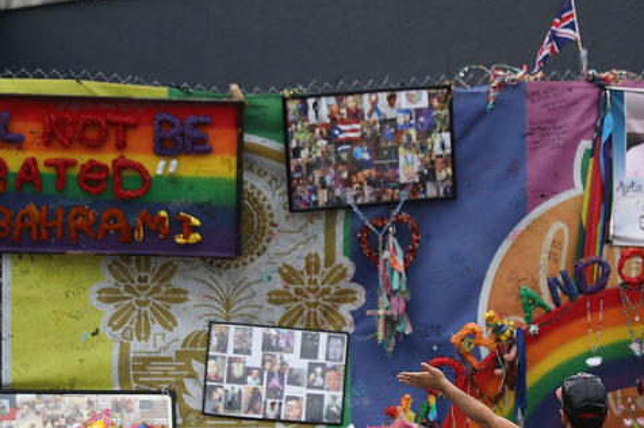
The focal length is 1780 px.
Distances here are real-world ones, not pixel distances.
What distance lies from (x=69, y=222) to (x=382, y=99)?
2307 millimetres

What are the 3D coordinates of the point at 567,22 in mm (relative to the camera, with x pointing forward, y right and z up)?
(12798, 1768, 1381)

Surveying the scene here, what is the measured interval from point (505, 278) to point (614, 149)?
3.82ft

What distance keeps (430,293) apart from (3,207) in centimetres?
299

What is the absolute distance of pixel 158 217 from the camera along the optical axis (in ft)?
40.5

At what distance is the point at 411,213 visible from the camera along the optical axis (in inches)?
489

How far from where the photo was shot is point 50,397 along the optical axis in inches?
487

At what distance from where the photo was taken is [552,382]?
12056 millimetres

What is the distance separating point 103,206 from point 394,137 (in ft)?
6.75

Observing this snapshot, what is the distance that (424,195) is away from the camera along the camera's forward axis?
12326mm

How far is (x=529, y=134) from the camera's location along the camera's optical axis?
12.3 metres

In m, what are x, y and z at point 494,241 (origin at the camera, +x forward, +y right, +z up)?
(12.31, 1.19, -0.19)

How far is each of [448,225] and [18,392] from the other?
10.4 feet

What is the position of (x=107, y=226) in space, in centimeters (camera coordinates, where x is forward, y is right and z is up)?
(1237, -147, -9)

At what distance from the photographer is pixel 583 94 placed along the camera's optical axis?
1230 cm

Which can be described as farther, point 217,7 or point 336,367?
point 217,7

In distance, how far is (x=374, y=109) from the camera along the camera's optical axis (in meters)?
12.3

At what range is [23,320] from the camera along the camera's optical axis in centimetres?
1243

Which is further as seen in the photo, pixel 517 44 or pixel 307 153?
pixel 517 44

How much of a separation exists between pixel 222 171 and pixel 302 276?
0.92 meters

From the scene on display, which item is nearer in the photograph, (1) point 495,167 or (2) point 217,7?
(1) point 495,167
